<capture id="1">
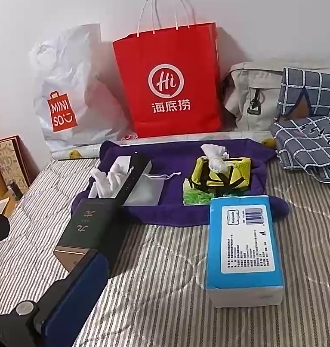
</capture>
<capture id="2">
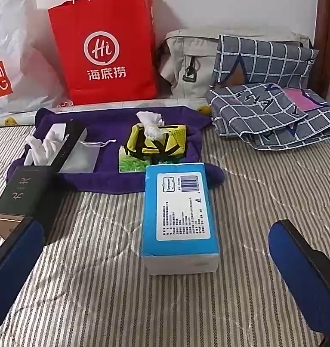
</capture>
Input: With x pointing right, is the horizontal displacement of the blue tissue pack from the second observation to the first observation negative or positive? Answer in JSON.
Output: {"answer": "positive"}
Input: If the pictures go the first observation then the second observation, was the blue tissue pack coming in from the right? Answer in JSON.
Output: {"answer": "yes"}
